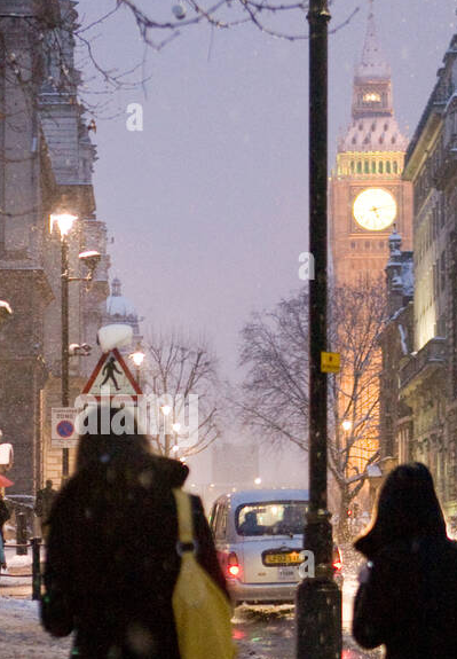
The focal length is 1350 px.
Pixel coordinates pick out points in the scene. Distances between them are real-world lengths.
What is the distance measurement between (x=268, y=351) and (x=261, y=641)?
164 feet

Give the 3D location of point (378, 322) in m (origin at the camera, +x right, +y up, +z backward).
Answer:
(8.28, 0.31, -76.24)

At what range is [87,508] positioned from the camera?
168 inches

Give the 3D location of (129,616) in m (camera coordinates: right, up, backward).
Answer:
(-0.31, -0.90, -4.20)

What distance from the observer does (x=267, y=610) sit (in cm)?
2284

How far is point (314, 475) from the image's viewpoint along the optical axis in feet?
31.2

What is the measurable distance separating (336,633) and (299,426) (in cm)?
6279

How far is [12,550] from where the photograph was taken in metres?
40.0

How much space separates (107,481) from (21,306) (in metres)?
48.7

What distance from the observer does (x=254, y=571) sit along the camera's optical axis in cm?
2148

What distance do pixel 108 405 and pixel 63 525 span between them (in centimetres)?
41

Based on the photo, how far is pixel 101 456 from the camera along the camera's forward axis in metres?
4.31

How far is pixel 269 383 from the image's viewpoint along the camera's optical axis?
68256 mm

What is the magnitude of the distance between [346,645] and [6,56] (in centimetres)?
1047

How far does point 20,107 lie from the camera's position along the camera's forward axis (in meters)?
53.9

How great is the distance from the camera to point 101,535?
4239mm

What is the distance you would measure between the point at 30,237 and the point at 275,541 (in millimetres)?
33306

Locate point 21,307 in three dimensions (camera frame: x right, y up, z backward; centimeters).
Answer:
(-803, 84, -5241)
